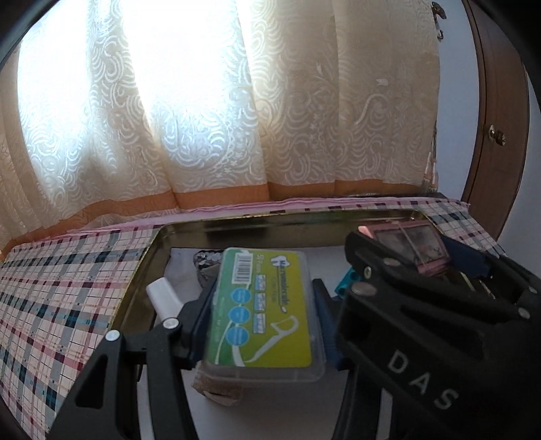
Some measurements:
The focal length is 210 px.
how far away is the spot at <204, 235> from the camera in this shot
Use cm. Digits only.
20.2
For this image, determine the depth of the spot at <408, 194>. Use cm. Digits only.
32.8
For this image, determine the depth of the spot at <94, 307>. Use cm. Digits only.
16.3
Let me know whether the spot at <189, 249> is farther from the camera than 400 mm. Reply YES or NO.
NO.
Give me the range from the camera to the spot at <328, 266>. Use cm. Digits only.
19.7
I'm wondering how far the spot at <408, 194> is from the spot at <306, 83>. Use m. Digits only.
0.281
